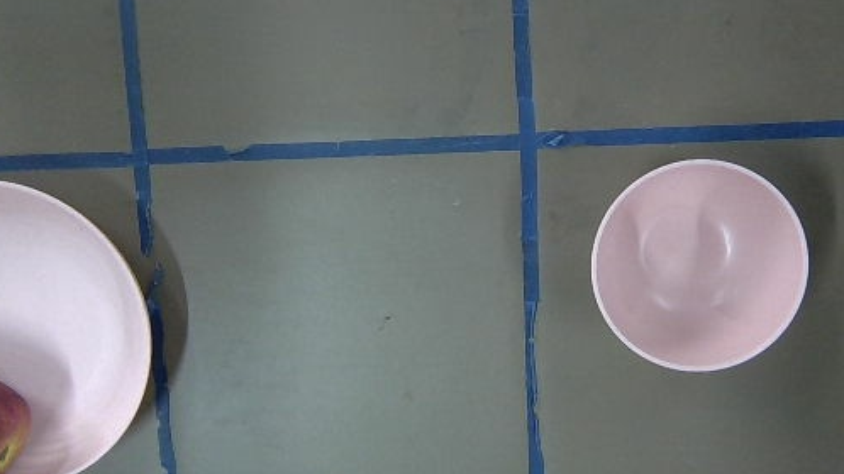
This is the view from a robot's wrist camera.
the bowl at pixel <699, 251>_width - 0.118 m.
